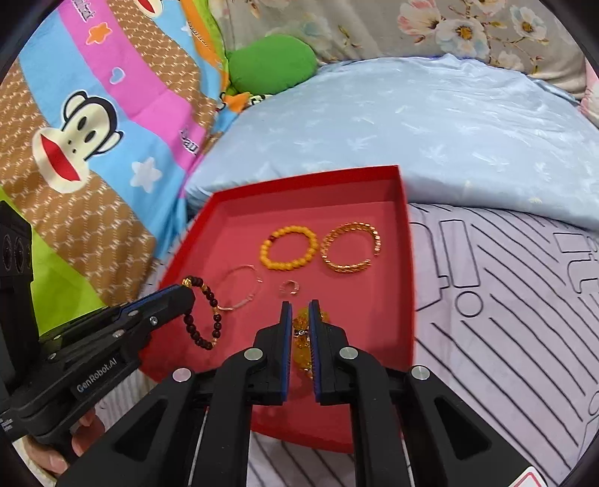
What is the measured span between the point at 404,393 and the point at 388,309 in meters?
0.12

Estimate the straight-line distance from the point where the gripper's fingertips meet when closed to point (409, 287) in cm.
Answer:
7.5

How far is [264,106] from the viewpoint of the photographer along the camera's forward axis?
579mm

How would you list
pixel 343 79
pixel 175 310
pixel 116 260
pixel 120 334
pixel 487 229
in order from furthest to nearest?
pixel 343 79 > pixel 116 260 > pixel 487 229 > pixel 175 310 > pixel 120 334

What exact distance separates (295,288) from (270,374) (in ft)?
0.48

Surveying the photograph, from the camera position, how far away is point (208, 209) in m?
0.29

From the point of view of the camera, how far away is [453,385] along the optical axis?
0.12m

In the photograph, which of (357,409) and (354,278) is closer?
(357,409)

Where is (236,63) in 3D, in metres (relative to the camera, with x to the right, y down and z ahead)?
(-0.234, -0.683, 0.611)

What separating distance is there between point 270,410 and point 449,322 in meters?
0.15

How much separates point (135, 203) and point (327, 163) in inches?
12.10

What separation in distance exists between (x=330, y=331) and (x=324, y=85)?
0.70 meters

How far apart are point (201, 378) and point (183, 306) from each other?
0.08 meters

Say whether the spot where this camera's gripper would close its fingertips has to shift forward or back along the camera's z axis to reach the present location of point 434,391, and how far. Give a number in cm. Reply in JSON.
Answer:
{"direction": "back", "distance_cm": 7.7}

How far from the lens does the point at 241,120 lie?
0.56 m

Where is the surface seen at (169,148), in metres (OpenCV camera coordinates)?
(-0.248, -0.196, 0.356)

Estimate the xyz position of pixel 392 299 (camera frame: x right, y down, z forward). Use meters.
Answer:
(0.076, 0.039, 0.178)

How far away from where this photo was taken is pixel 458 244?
184mm

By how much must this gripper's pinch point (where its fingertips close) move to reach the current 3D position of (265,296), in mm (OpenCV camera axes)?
(-35, 7, 94)

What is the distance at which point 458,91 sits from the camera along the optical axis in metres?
0.33

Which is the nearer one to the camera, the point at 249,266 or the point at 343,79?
the point at 249,266

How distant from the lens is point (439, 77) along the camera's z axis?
1.384ft

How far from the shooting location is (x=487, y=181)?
181 mm

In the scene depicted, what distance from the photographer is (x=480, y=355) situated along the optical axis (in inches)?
4.78

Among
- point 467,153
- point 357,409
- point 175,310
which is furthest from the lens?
point 467,153

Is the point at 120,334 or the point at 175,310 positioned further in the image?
the point at 175,310

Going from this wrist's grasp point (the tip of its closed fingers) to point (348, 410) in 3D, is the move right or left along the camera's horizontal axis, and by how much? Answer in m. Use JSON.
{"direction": "right", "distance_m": 0.033}
